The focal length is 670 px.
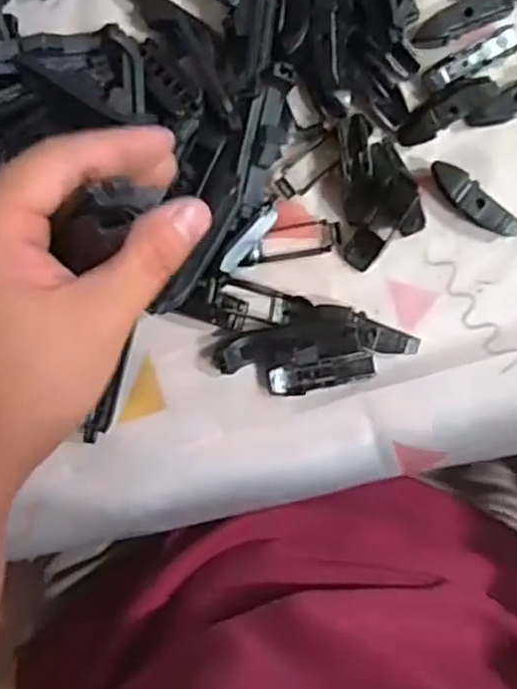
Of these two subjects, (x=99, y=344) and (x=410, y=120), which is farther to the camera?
(x=410, y=120)

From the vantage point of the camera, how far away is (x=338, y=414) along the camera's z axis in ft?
1.111

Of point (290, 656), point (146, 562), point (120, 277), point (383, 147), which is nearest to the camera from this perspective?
point (120, 277)

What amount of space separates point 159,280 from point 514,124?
21.9 cm

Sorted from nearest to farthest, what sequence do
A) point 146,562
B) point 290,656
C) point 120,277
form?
1. point 120,277
2. point 290,656
3. point 146,562

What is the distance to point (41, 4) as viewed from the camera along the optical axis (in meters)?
0.346

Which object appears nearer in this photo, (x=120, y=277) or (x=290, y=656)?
(x=120, y=277)

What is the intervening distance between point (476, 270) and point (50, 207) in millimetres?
219

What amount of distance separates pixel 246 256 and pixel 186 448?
101mm

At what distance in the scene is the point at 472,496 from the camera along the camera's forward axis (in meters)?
0.427

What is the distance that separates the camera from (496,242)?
13.05 inches

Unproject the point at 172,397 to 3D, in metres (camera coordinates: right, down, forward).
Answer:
(-0.043, 0.026, 0.347)

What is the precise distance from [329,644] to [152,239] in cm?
17.5

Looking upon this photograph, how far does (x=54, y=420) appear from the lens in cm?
20.7

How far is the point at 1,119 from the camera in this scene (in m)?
0.315

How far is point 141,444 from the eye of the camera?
0.346m

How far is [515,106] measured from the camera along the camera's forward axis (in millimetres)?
316

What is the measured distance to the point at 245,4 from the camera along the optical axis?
0.307 metres

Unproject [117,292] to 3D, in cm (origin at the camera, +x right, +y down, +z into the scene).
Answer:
(-4.3, -1.7, 20.4)

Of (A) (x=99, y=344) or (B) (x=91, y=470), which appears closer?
(A) (x=99, y=344)

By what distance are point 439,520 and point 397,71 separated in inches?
9.63

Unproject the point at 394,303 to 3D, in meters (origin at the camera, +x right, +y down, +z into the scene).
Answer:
(0.070, -0.022, 0.338)

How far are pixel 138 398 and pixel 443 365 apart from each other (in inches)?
6.09
